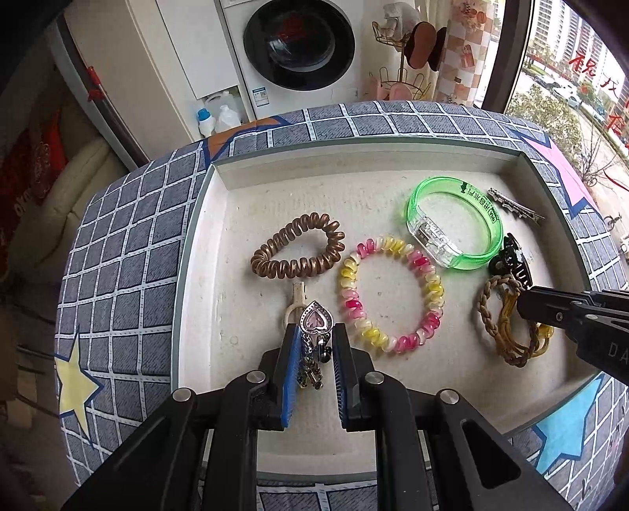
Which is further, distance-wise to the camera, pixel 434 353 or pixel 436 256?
pixel 436 256

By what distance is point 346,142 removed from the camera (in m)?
0.165

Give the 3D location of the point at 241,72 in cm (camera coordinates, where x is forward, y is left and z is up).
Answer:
(83.4, 36.1, 93.2)

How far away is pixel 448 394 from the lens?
0.206 ft

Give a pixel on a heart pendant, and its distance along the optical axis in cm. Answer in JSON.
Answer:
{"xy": [316, 320], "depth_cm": 13.2}

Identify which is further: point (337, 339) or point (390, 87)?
point (390, 87)

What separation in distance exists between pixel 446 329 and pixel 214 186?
0.636ft

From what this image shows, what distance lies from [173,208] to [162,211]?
0.015 meters

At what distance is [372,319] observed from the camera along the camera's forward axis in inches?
5.40

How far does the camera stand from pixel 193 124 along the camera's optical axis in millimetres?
859

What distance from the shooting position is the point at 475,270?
0.142 m

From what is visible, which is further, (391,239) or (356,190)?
(356,190)

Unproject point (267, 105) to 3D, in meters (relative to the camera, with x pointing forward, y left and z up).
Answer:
(1.029, 0.257, 0.839)

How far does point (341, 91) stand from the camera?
3.321 ft

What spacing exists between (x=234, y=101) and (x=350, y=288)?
128.0cm

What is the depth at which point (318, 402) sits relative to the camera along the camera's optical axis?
122 mm

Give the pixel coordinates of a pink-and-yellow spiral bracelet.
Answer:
[388,291]

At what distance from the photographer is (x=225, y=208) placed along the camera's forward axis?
0.612 feet

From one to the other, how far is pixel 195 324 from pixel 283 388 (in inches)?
3.44

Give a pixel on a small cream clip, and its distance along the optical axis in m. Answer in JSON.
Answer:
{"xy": [295, 302], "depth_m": 0.143}
